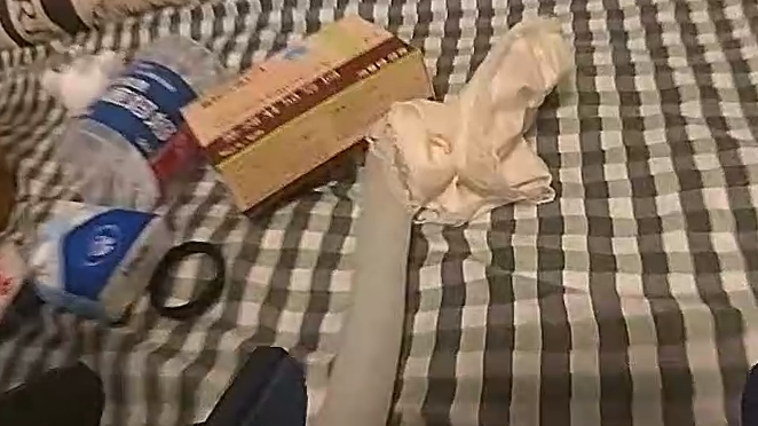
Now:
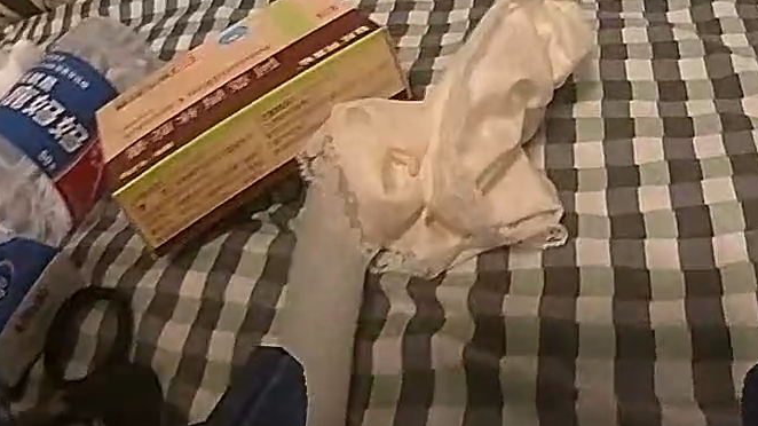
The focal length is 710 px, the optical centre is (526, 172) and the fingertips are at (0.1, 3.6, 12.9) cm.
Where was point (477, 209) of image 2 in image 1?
[496, 172]
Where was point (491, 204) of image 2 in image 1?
[504, 171]
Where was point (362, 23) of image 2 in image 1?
[401, 46]
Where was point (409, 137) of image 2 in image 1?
[444, 126]
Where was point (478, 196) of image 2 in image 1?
[497, 162]
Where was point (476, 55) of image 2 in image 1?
[494, 70]
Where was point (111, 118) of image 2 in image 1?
[200, 114]
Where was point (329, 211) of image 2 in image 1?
[388, 177]
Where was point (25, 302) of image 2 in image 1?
[130, 255]
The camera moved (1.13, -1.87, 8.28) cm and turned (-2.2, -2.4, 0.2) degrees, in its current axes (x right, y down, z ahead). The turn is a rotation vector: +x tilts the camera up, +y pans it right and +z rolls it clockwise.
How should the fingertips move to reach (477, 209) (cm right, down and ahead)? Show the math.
Match in image 1: (496, 172)
Lens distortion: small
With the camera's turn undone = (496, 172) rotated by (2.2, 2.4, -0.2) degrees = (526, 145)
Disparity in y = 145 - 209 = -64 px
Pixels from centre = 145 - 172 = -27 px
Depth = (focal length × move down - pixels from centre × move ahead) / disparity = (710 × (-1.87) - (-27) × 8.28) / (-64) = (-1327.7 - (-223.56)) / (-64) = -1104.14 / (-64) = 17.3 cm
Right of the camera = (x - centre x) × depth / focal length = (477 - 526) × 17.3 / 710 = -1.2 cm
Down from the camera = (y - centre y) × depth / focal length = (209 - 172) × 17.3 / 710 = 0.9 cm
Offset = (right, down, depth) - fingertips = (-1.2, 0.9, 17.3) - (0.1, 3.6, 12.9) = (-1.3, -2.7, 4.4) cm
Would the fingertips close on that exact spot? no
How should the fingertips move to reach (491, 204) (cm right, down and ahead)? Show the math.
Match in image 1: (504, 171)
Lens distortion: small
With the camera's turn undone = (504, 171) rotated by (2.2, 2.4, -0.2) degrees = (534, 144)
Disparity in y = 144 - 204 = -60 px
Pixels from centre = 144 - 172 = -28 px
Depth = (focal length × move down - pixels from centre × move ahead) / disparity = (710 × (-1.87) - (-28) × 8.28) / (-60) = (-1327.7 - (-231.84)) / (-60) = -1095.86 / (-60) = 18.3 cm
Right of the camera = (x - centre x) × depth / focal length = (491 - 526) × 18.3 / 710 = -0.9 cm
Down from the camera = (y - centre y) × depth / focal length = (204 - 172) × 18.3 / 710 = 0.8 cm
Offset = (right, down, depth) - fingertips = (-0.9, 0.8, 18.3) - (0.1, 3.6, 12.9) = (-1.0, -2.8, 5.4) cm
Would the fingertips close on that exact spot? no
